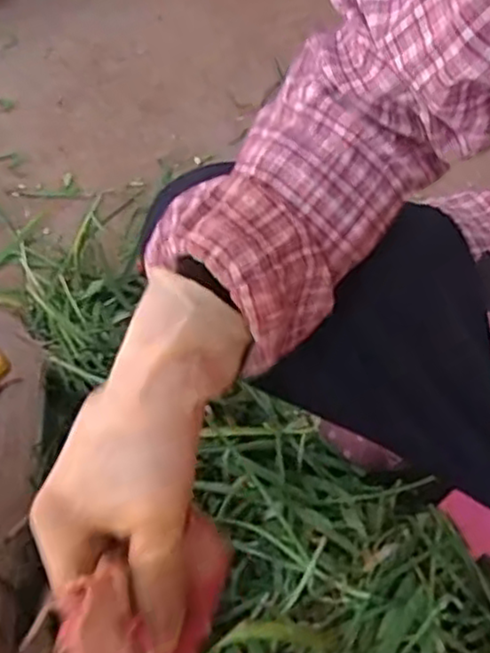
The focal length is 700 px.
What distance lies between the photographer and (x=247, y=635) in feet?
1.826

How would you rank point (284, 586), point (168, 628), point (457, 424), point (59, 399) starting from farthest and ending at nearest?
1. point (59, 399)
2. point (284, 586)
3. point (457, 424)
4. point (168, 628)

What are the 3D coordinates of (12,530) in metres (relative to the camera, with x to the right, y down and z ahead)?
(-0.202, 0.173, 0.664)

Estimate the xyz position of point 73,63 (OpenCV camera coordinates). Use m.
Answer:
(-0.288, -0.442, 1.138)

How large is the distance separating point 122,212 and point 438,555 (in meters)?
0.629

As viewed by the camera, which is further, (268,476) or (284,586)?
(268,476)

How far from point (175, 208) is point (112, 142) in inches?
29.41

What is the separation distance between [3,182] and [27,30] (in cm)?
33.0

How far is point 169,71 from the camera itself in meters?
1.142

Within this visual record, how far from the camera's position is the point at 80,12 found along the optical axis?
1184mm

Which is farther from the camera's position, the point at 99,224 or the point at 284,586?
the point at 99,224

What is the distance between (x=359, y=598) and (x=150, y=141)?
0.739 meters

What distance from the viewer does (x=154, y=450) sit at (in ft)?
1.076

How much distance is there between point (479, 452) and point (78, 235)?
2.136ft

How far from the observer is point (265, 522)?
0.691 meters

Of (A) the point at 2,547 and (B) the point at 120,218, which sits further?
(B) the point at 120,218

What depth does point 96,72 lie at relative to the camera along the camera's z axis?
1135mm

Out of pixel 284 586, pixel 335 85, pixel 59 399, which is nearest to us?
pixel 335 85

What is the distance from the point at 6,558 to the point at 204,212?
0.415m

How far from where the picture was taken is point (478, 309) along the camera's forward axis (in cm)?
55.2

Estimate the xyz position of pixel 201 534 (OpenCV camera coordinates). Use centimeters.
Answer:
(-2.0, 9.8, 36.0)

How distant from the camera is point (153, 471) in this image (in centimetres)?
32.6

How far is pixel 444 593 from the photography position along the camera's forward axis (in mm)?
588
